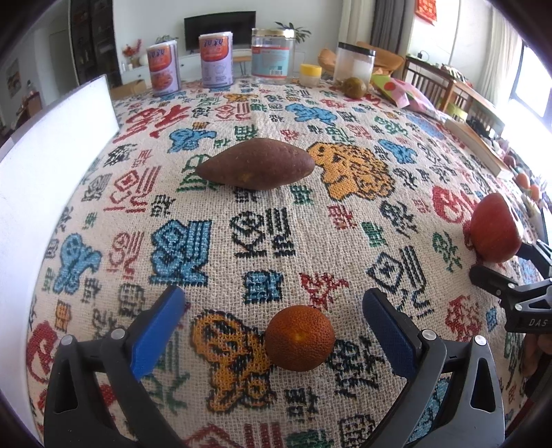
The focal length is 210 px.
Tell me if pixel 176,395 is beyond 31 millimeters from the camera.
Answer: Yep.
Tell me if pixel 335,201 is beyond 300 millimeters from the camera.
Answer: Nope.
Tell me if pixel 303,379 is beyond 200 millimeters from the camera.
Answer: Nope.
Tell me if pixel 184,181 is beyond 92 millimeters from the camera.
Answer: Yep.
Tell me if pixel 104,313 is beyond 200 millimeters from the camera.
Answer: Nope.
